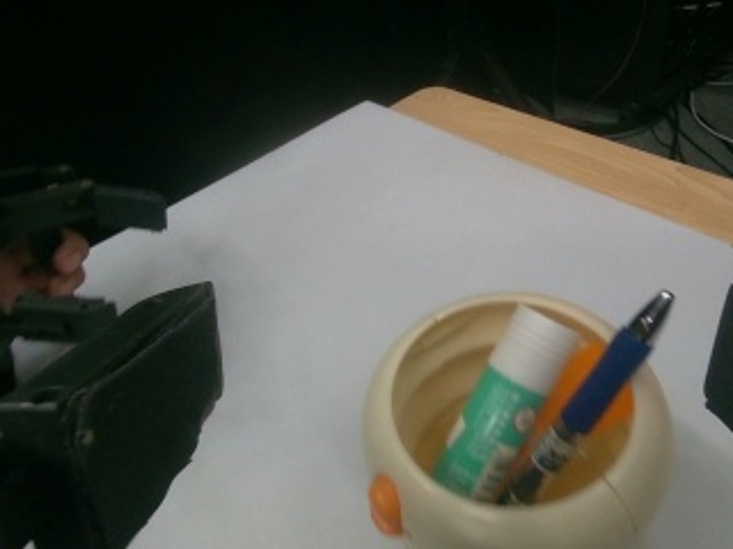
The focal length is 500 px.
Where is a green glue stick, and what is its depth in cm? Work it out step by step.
Location: (534, 348)
Opposite edges: (475, 390), (531, 420)
Apparent size = √((531 - 475)² + (420 - 390)²) = 64 px
Physical size ≈ 2.2 cm
Distance = focal length × physical size / apparent size = 500 × 2.2 / 64 = 17.2 cm
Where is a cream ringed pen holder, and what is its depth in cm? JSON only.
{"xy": [592, 511], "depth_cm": 13.4}
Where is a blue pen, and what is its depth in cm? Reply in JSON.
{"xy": [628, 348], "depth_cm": 15.1}
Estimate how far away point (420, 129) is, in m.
0.50
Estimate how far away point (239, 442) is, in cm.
27.8
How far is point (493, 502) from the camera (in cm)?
18.3
